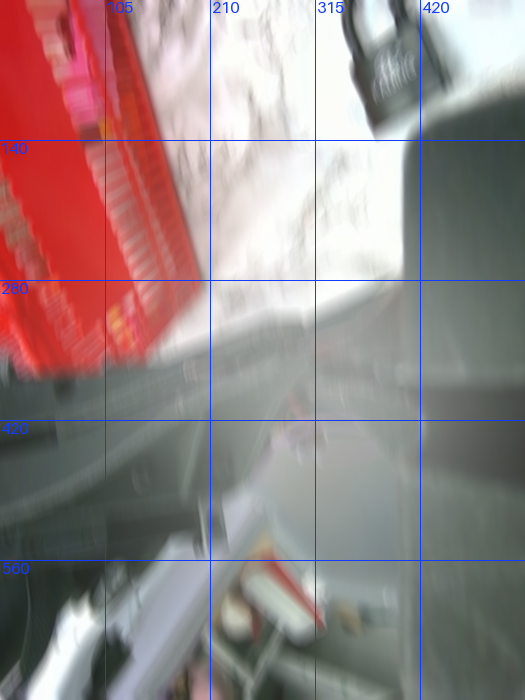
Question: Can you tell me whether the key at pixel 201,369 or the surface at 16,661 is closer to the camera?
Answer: key at pixel 201,369

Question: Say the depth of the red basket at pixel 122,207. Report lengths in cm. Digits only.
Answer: 41

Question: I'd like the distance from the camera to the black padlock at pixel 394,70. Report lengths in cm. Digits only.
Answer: 28

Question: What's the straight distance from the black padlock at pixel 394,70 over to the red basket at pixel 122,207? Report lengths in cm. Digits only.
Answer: 26

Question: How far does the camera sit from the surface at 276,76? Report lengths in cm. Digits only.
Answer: 35

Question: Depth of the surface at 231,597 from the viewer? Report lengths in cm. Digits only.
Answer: 225

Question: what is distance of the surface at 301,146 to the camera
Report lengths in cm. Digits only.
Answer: 38

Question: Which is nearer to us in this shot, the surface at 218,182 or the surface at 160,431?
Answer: surface at 160,431

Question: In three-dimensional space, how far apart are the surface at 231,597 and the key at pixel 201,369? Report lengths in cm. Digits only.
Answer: 251

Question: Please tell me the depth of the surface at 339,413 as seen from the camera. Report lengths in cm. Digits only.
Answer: 55

